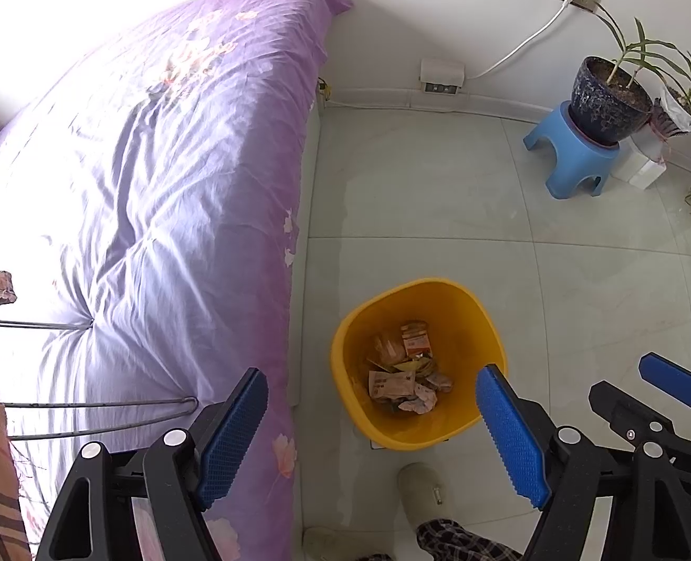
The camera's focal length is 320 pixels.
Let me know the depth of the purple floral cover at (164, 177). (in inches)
Roughly 15.6 inches from the viewpoint.
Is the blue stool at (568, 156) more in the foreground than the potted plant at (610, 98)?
No.
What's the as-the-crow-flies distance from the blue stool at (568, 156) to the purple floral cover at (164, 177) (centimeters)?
Around 102.1 centimeters, point to point.
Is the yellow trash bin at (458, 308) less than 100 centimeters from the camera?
Yes.
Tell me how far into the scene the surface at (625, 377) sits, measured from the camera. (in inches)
Roughly 26.4 inches.
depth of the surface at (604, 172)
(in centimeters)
Its depth is about 75.0 centimeters.
